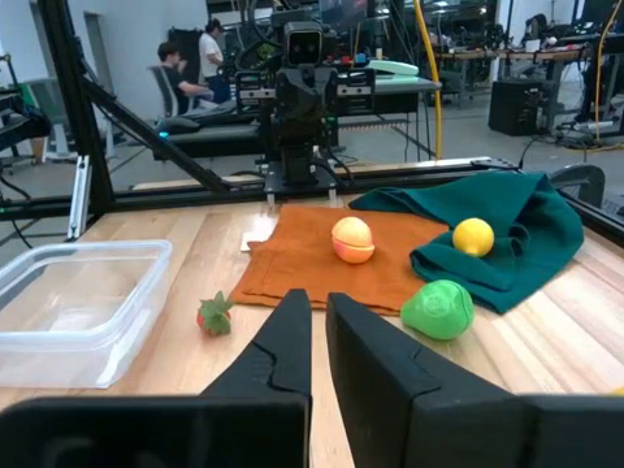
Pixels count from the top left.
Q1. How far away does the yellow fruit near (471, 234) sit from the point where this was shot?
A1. roughly 50.2 cm

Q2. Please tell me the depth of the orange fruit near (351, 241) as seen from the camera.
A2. roughly 50.5 cm

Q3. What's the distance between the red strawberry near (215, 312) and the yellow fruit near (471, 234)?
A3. roughly 30.3 cm

